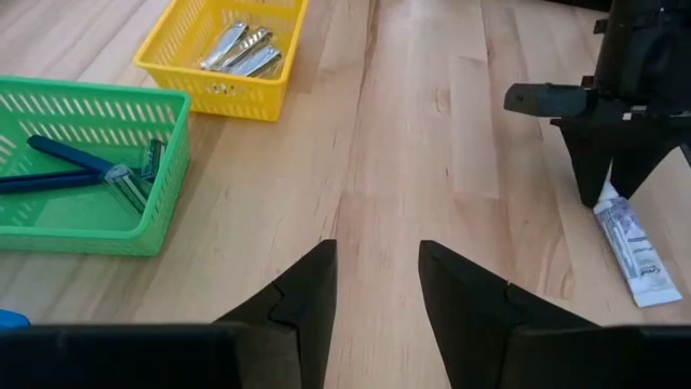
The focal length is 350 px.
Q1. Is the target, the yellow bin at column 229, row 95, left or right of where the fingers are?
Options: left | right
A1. left

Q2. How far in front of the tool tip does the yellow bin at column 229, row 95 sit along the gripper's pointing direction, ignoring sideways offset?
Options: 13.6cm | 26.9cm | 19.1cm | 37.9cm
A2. 19.1cm

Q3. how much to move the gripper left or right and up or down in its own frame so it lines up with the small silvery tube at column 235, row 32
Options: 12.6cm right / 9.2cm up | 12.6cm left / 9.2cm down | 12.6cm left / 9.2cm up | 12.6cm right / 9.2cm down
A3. 12.6cm left / 9.2cm up

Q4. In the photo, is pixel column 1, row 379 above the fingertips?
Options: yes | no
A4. no

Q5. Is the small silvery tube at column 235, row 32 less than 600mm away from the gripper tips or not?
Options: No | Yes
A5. Yes

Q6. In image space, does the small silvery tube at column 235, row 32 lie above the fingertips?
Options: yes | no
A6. yes

